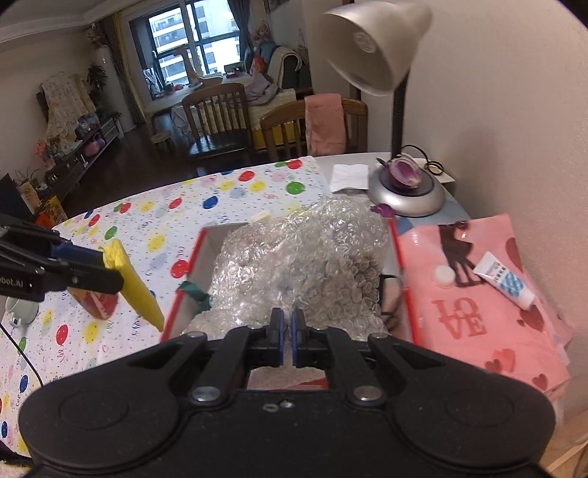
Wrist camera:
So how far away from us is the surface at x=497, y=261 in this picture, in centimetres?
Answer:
about 37.3 cm
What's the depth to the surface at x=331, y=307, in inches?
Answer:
about 6.2 in
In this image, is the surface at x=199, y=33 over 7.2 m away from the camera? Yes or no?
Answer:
no
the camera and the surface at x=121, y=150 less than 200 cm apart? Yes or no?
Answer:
no
